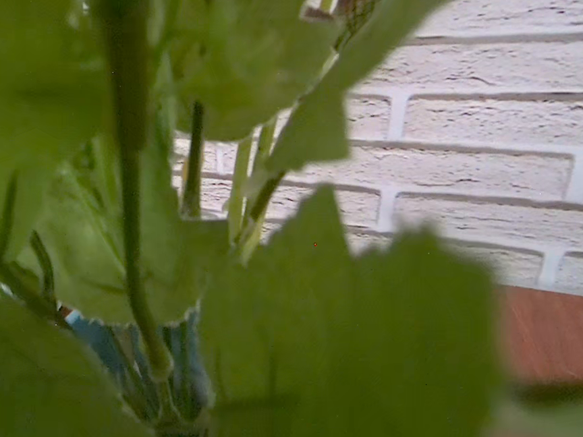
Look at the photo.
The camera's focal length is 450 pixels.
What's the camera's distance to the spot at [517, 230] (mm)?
approximately 521 millimetres
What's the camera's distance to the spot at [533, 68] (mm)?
approximately 447 millimetres
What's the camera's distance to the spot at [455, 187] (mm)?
approximately 507 millimetres
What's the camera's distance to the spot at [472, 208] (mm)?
approximately 515 millimetres
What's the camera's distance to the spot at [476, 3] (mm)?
approximately 424 millimetres
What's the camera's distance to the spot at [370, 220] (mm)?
approximately 534 millimetres
